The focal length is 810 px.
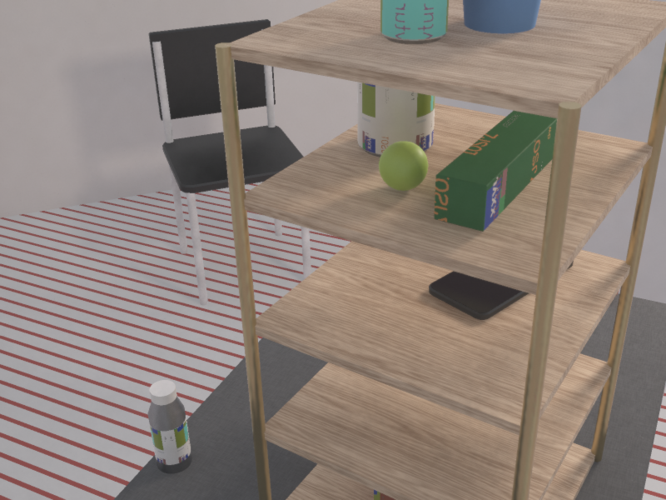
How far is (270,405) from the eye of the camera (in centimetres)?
109.6

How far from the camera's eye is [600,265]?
0.855 metres

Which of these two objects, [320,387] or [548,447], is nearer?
[548,447]

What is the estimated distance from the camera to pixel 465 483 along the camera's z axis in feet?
2.543

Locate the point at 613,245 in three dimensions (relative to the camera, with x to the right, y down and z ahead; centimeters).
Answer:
(55.3, -0.9, 160.8)

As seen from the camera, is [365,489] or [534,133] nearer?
[534,133]

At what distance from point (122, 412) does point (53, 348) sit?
0.429 meters

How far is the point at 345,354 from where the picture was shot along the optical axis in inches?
28.88

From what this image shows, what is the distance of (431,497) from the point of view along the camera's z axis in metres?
0.761

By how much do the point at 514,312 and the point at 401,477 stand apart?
0.192 meters

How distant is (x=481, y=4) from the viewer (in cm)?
64.7

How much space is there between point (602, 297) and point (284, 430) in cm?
34.8

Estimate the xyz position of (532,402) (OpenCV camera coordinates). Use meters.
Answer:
(0.152, 0.117, 0.623)

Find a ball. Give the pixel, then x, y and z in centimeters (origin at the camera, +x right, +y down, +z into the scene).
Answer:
[403,166], at (5.9, -7.1, 68.8)

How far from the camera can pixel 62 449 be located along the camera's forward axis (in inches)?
88.01

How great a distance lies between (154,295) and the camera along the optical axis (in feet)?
9.501

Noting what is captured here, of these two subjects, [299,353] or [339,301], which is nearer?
[339,301]

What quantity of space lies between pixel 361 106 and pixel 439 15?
0.159 m

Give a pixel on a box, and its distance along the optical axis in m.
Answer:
(494,170), 0.651 m

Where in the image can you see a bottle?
(169, 428)
